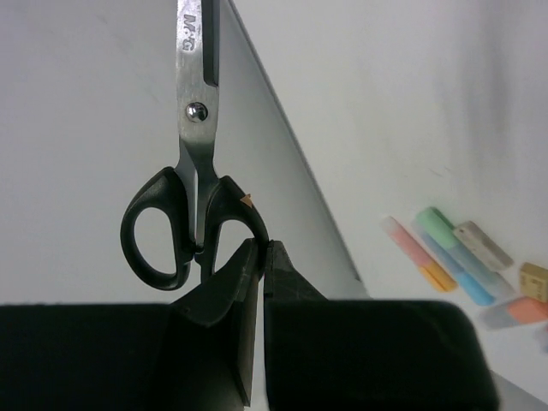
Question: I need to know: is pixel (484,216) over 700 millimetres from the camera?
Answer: No.

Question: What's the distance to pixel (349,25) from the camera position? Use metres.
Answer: ~0.280 metres.

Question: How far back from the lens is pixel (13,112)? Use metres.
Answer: ~0.372 metres.

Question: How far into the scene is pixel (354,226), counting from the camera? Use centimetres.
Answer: ~51.9 centimetres.

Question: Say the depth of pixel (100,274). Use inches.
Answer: ~18.5 inches.

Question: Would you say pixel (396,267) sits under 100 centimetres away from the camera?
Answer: Yes.

